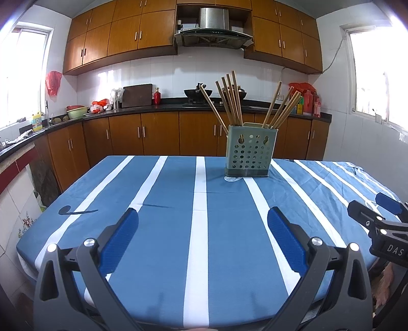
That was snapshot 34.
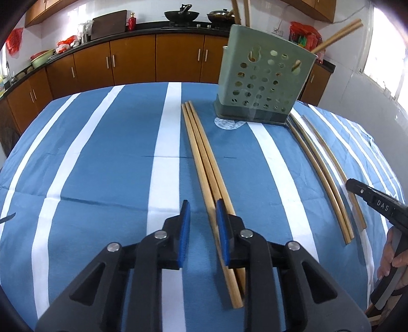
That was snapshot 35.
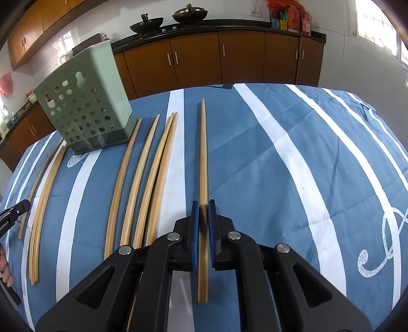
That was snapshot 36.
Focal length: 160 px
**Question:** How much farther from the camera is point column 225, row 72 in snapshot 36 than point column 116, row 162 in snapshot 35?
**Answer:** 1.0 m

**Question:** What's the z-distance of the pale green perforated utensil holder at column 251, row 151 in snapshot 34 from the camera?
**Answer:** approximately 0.4 m

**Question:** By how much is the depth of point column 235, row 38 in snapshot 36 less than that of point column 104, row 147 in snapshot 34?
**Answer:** 0.5 m

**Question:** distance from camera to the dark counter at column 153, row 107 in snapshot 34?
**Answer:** approximately 1.5 m

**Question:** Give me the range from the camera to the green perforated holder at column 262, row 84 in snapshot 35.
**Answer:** approximately 0.2 m

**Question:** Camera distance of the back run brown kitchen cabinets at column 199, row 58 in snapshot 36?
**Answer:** approximately 1.0 m

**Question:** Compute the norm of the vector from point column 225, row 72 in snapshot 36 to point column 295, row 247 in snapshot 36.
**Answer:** approximately 1.4 m

